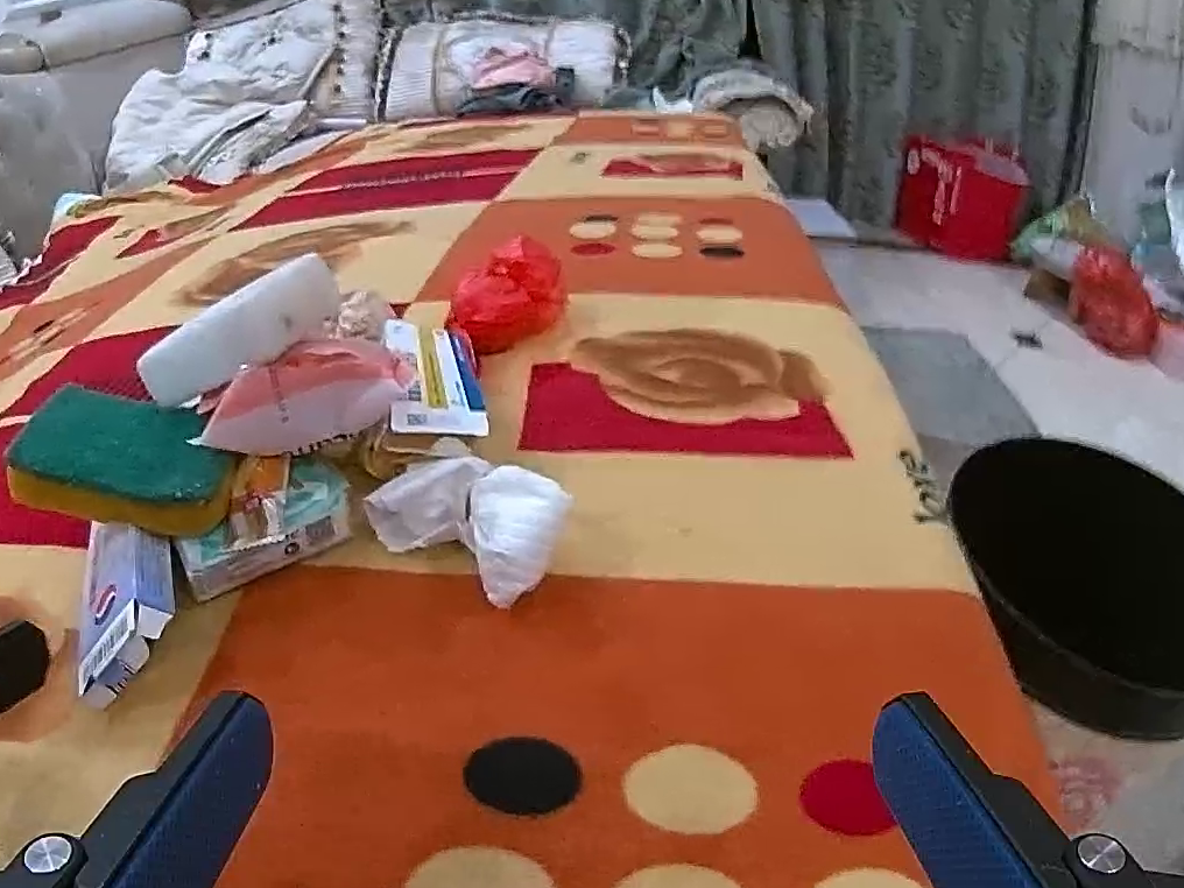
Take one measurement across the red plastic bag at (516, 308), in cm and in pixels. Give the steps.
Actual span ≈ 5.5 cm
Edge pixels: (479, 265), (539, 334)
Span in pixels = √((539 − 479)² + (334 − 265)²) = 91 px
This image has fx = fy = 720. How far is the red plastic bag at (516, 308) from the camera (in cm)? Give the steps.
Distance = focal length × actual span ÷ span in pixels = 720 × 5.5 ÷ 91 = 43.5 cm
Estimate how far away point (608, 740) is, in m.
0.221
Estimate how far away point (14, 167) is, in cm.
111.0
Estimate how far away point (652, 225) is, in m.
0.598
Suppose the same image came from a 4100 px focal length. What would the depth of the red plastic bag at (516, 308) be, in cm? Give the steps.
Distance = focal length × actual span ÷ span in pixels = 4100 × 5.5 ÷ 91 = 247.8 cm
